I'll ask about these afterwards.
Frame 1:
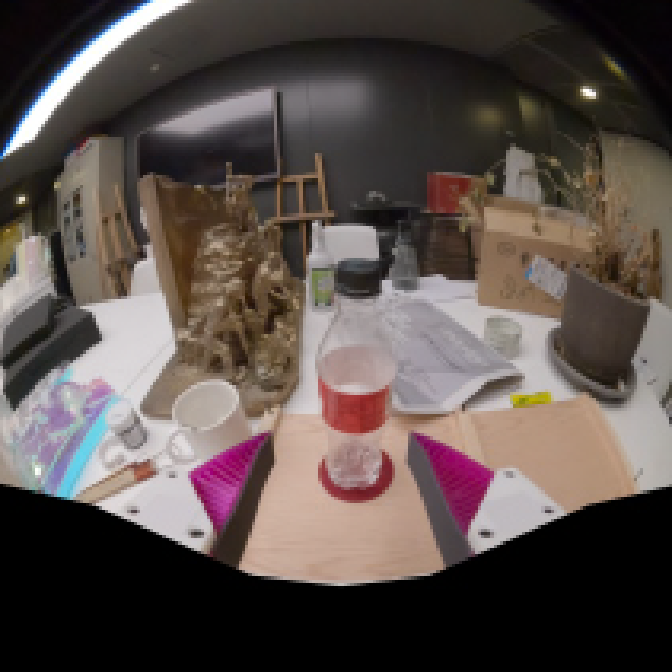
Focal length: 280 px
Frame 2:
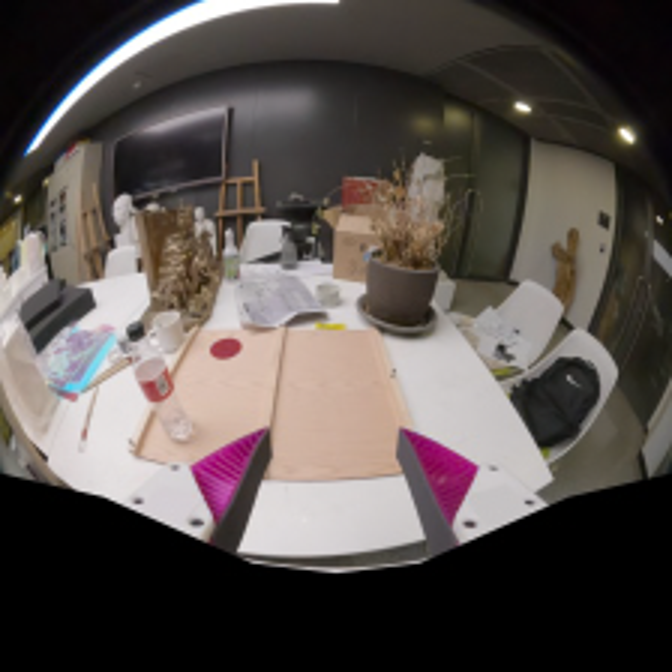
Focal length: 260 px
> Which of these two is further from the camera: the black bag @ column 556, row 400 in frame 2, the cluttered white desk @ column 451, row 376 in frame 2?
The black bag
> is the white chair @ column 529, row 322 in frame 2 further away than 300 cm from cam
No
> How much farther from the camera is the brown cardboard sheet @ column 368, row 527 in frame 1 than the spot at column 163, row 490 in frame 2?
17 cm
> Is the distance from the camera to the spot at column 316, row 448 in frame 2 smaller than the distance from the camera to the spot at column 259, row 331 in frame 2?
Yes
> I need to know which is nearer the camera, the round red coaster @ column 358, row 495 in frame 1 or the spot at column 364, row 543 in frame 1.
The spot at column 364, row 543 in frame 1
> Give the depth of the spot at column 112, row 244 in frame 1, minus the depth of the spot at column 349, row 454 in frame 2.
150 cm
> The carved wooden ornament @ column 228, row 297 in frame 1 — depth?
About 38 cm
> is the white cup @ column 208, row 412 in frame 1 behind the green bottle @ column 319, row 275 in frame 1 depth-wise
No
